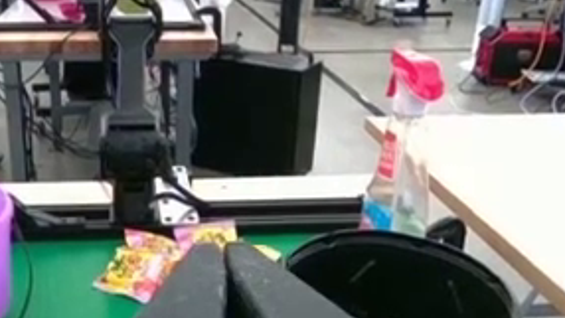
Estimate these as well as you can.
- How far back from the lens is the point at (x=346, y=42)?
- Approx. 5.163 m
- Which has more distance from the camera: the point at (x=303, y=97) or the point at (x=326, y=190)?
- The point at (x=303, y=97)
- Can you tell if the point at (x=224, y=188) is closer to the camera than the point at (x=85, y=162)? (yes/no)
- Yes
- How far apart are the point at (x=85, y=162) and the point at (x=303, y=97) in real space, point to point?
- Approx. 1.032 m
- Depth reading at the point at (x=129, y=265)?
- Approx. 0.726 m
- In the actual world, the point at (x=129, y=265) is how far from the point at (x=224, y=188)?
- Approx. 0.279 m
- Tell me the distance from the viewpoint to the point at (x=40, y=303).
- Approx. 0.667 m
